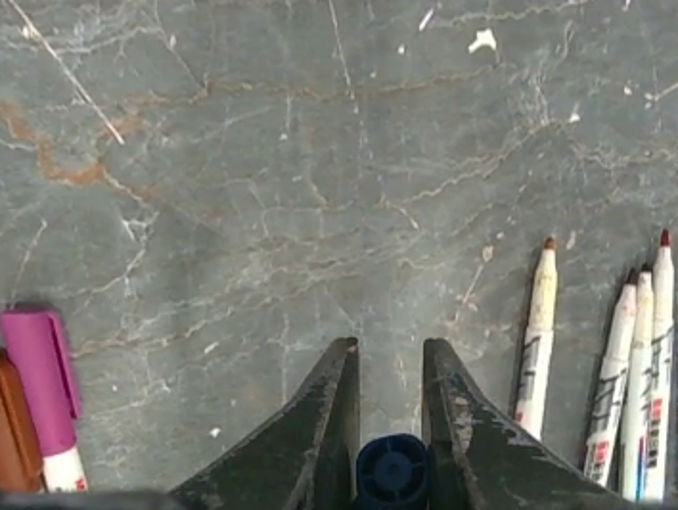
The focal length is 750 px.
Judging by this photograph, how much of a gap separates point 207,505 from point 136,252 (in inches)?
6.13

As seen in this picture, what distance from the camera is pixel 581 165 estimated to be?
271 millimetres

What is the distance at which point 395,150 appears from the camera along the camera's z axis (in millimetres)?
244

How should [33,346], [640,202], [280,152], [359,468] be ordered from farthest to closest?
[640,202] → [280,152] → [33,346] → [359,468]

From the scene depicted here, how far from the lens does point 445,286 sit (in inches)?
10.14

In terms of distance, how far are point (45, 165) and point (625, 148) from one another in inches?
7.89

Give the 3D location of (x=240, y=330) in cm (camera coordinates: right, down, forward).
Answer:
(-3.0, 2.3, 23.5)

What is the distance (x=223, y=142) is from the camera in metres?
0.225

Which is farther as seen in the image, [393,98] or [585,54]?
[585,54]

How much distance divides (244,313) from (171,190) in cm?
4.3

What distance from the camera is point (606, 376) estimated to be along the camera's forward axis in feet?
0.927

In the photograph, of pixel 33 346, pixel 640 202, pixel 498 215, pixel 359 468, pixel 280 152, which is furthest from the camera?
pixel 640 202

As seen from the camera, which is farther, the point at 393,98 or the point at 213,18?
the point at 393,98

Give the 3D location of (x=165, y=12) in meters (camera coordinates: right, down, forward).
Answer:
(-0.048, -0.068, 0.214)

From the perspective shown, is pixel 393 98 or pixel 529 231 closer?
pixel 393 98

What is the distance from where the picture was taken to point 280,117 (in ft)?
0.752

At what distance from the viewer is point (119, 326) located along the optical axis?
22.2cm

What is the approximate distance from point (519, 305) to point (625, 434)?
7.3 centimetres

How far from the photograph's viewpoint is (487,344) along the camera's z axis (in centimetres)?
26.7

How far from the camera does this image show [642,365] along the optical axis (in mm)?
283

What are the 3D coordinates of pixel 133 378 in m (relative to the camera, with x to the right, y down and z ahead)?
(-0.060, 0.036, 0.226)

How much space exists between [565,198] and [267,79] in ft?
0.387

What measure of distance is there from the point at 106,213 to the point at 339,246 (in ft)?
0.234
